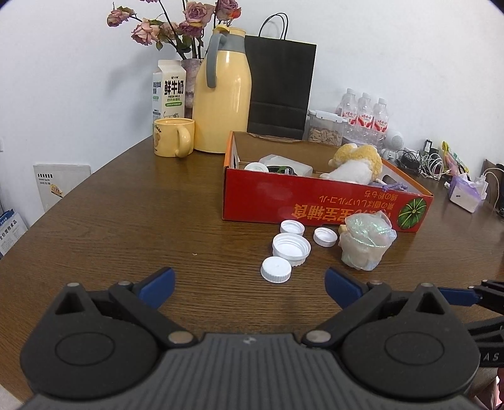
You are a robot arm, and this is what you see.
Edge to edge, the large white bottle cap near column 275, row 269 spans 2.9 centimeters.
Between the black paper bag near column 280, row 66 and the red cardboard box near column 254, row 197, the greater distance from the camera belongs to the black paper bag.
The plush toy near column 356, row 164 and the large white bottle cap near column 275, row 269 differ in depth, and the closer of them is the large white bottle cap.
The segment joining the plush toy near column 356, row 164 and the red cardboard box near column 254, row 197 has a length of 17.6 centimeters.
